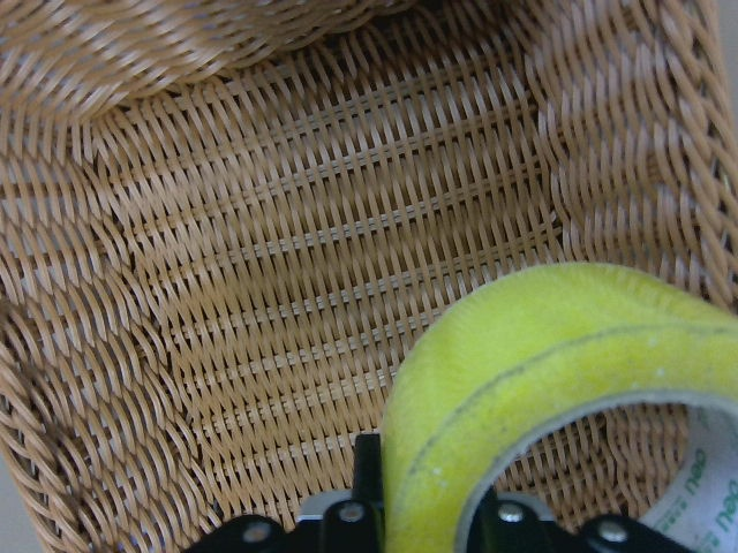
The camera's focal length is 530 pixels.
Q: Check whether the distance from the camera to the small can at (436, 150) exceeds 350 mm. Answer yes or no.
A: can't see any small can
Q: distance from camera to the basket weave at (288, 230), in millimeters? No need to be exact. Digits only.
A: 224
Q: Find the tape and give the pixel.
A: (542, 345)
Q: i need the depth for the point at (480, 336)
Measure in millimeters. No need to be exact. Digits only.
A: 122
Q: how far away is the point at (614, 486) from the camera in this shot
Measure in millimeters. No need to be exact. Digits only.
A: 233
